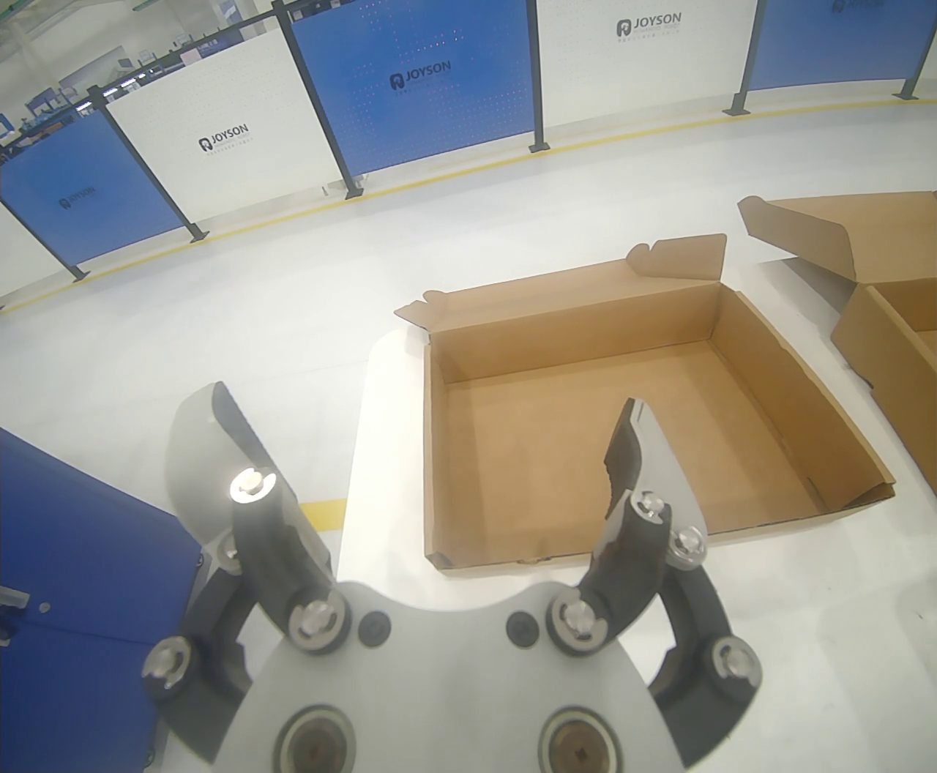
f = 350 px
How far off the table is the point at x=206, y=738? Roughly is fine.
approx. 10 in

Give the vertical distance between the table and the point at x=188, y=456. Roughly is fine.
approx. 10 in

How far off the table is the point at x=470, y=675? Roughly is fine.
approx. 10 in

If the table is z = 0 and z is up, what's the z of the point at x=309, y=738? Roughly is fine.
approx. 10 in

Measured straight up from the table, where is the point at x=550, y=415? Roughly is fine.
approx. 0 in

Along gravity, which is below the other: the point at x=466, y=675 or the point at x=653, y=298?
the point at x=653, y=298

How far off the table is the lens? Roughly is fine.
approx. 12 in

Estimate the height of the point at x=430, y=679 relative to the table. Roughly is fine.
approx. 10 in

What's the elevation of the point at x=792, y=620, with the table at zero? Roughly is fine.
approx. 0 in

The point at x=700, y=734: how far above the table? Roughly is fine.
approx. 9 in

